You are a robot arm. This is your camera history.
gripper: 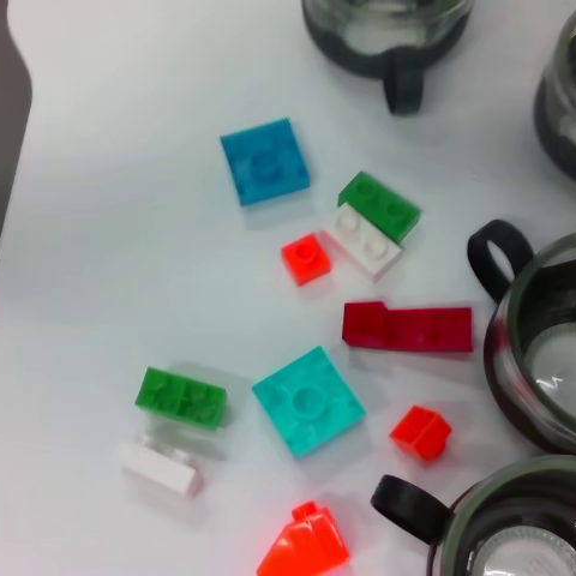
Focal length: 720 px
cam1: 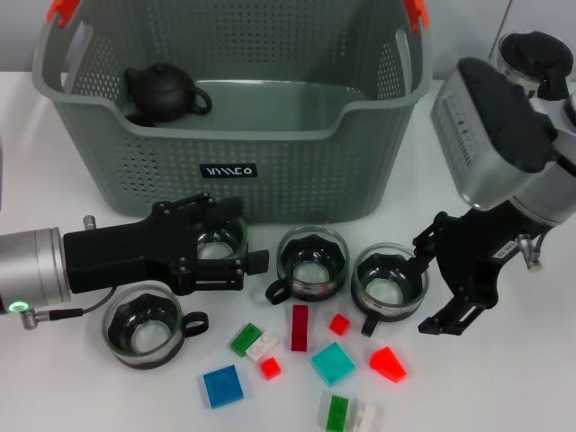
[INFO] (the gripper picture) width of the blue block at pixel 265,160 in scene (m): 0.03
